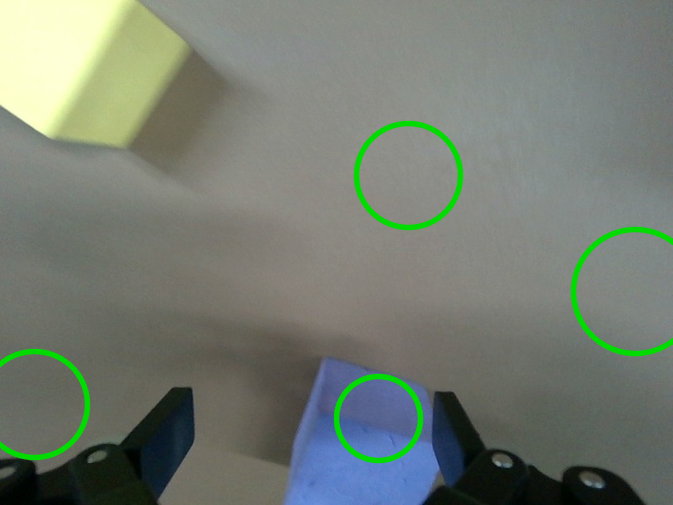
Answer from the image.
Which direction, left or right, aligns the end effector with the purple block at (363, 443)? Right.
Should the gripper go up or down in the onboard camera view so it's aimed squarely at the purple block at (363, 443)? Down.
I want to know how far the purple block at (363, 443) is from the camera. About 18.2 centimeters.
